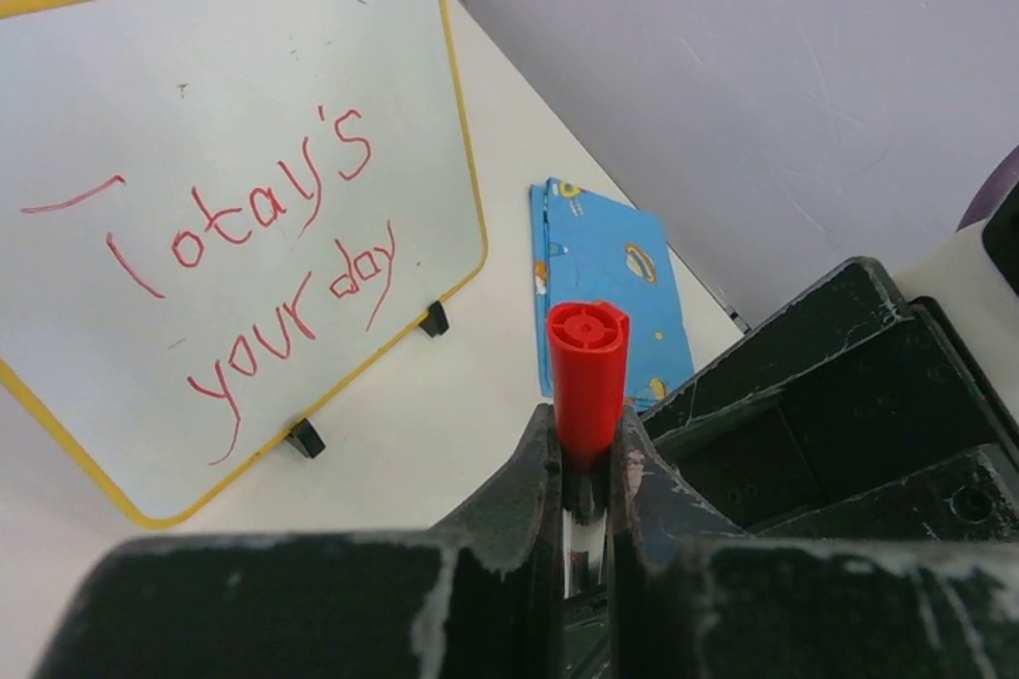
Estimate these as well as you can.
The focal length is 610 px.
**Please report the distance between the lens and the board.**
Approx. 359mm.

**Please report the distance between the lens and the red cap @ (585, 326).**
Approx. 96mm.

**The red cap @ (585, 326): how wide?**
Approx. 12mm.

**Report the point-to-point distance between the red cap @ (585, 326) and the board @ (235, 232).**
Approx. 344mm.

